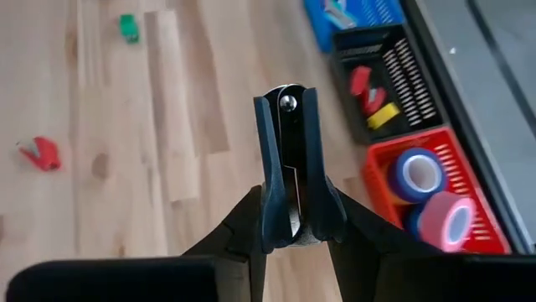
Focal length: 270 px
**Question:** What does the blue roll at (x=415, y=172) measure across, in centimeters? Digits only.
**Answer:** 6.4

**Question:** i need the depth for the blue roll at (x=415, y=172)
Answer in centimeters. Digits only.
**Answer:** 31.9

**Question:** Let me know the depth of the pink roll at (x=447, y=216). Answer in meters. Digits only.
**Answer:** 0.272

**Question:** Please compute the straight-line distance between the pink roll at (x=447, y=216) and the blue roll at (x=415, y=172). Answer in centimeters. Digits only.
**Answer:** 6.3

